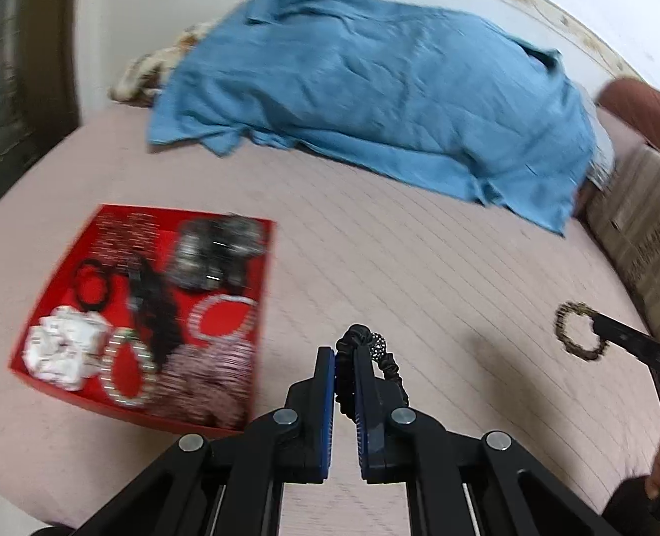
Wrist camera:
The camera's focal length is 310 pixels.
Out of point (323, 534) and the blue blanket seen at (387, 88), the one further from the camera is the blue blanket seen at (387, 88).
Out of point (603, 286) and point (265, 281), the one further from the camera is point (603, 286).
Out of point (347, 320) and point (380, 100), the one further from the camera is point (380, 100).
